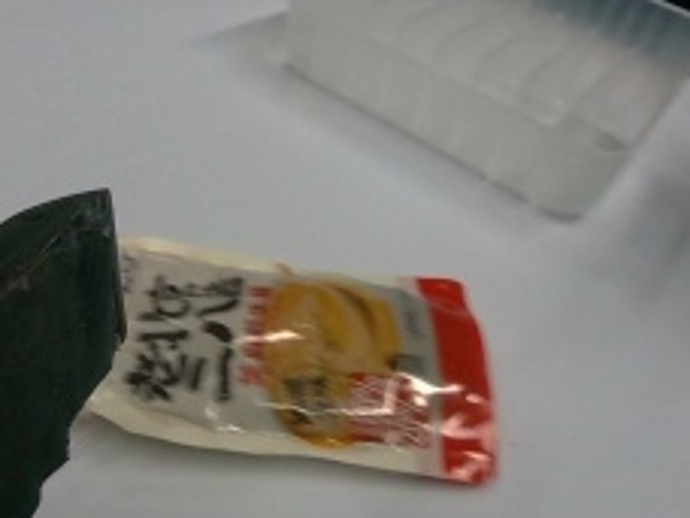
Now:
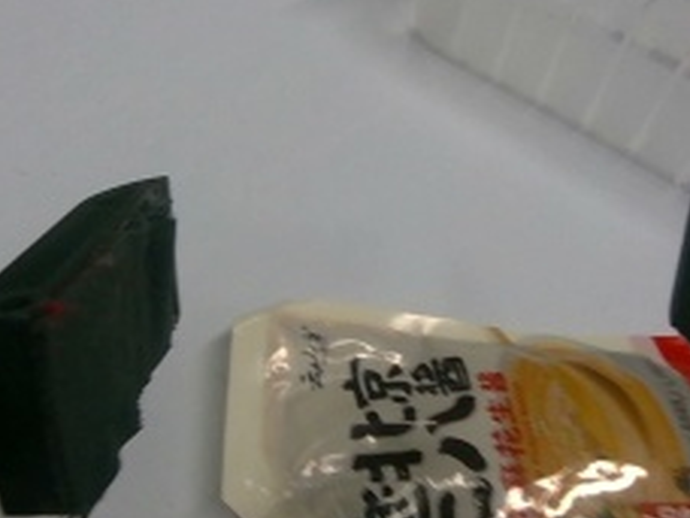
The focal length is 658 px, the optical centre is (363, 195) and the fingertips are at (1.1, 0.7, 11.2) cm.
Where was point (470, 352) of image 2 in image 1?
[253, 276]
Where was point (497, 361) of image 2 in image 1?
[273, 282]
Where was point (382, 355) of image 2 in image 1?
[183, 276]
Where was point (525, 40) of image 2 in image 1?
[362, 67]
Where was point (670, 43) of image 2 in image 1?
[466, 68]
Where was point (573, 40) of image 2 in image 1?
[396, 67]
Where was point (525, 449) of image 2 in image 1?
[267, 332]
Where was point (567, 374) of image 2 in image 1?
[324, 291]
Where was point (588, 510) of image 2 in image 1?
[307, 373]
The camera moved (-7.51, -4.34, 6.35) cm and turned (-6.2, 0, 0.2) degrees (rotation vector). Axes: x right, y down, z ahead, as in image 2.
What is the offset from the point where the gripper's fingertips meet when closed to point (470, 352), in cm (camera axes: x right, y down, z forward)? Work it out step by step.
Match in image 1: (253, 276)
Lens distortion: small
Corrected for the turn = (253, 276) rotated by (6.2, 0, -0.2) degrees = (254, 205)
Disparity in x = 254 − 470 = -216 px
Pixels from centre = 254 − 363 = -109 px
Depth = (focal length × move right − pixels from centre × move ahead) ÷ disparity = (658 × (-7.51) − (-109) × 6.35) ÷ (-216) = (-4941.58 − (-692.15)) ÷ (-216) = -4249.43 ÷ (-216) = 19.7 cm
Right of the camera = (x − centre x) × depth ÷ focal length = (470 − 363) × 19.7 ÷ 658 = 3.2 cm
Down from the camera = (y − centre y) × depth ÷ focal length = (352 − 195) × 19.7 ÷ 658 = 4.7 cm
Offset = (right, down, depth) − fingertips = (3.2, 4.7, 19.7) − (1.1, 0.7, 11.2) = (2.1, 4.0, 8.5) cm
If I closed now, would that point be between the fingertips? no
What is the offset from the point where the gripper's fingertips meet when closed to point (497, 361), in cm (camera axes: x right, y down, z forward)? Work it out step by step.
Match in image 1: (273, 282)
Lens distortion: small
Corrected for the turn = (273, 282) rotated by (6.2, 0, -0.2) degrees = (274, 211)
Disparity in x = 274 − 497 = -223 px
Pixels from centre = 274 − 363 = -89 px
Depth = (focal length × move right − pixels from centre × move ahead) ÷ disparity = (658 × (-7.51) − (-89) × 6.35) ÷ (-223) = (-4941.58 − (-565.15)) ÷ (-223) = -4376.43 ÷ (-223) = 19.6 cm
Right of the camera = (x − centre x) × depth ÷ focal length = (497 − 363) × 19.6 ÷ 658 = 4.0 cm
Down from the camera = (y − centre y) × depth ÷ focal length = (361 − 195) × 19.6 ÷ 658 = 4.9 cm
Offset = (right, down, depth) − fingertips = (4.0, 4.9, 19.6) − (1.1, 0.7, 11.2) = (2.9, 4.2, 8.4) cm
If I closed now, would that point be between the fingertips? no
